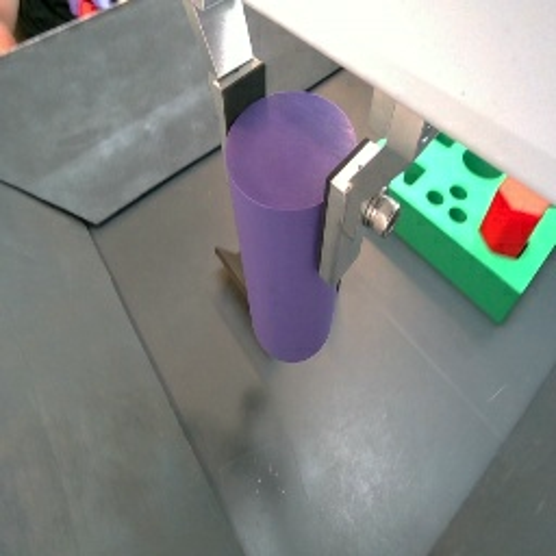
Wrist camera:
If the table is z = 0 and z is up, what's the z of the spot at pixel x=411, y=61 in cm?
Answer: ~32.0 cm
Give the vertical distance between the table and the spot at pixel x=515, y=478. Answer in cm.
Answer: ~2.7 cm
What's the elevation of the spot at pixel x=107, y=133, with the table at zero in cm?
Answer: ~6.2 cm
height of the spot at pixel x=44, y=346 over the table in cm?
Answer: ~8.1 cm
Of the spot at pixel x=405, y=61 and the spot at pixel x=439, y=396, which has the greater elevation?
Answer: the spot at pixel x=405, y=61
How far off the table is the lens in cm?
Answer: ~35.6 cm
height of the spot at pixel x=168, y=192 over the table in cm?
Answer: ~0.0 cm
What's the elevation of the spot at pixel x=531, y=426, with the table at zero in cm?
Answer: ~1.8 cm
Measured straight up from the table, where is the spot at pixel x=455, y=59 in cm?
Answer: ~32.3 cm
